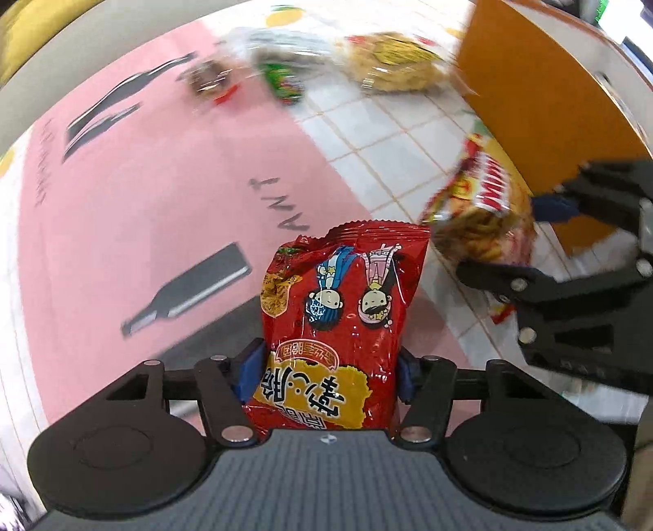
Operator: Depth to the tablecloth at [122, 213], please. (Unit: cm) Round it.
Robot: Roughly 19 centimetres
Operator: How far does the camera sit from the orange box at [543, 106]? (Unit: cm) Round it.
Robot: Roughly 16 centimetres
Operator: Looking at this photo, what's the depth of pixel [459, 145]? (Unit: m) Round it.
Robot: Roughly 0.21 metres
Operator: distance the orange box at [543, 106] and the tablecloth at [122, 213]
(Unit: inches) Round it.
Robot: Roughly 13 inches
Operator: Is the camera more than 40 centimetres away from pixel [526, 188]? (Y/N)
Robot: N
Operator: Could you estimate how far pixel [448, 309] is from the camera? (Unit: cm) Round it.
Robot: Roughly 17 centimetres
